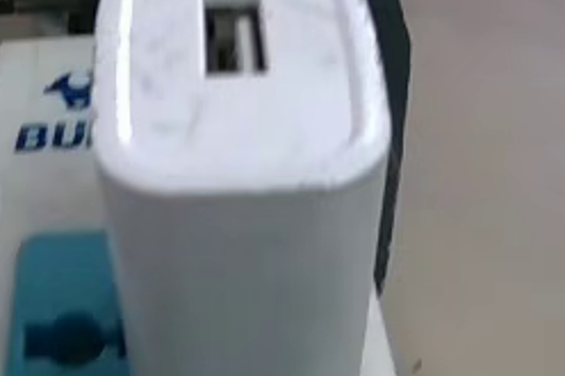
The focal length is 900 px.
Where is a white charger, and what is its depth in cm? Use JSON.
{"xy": [238, 183], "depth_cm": 8.1}
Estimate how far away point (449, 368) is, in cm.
15.1
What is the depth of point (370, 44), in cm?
9.5
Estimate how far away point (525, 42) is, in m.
0.218
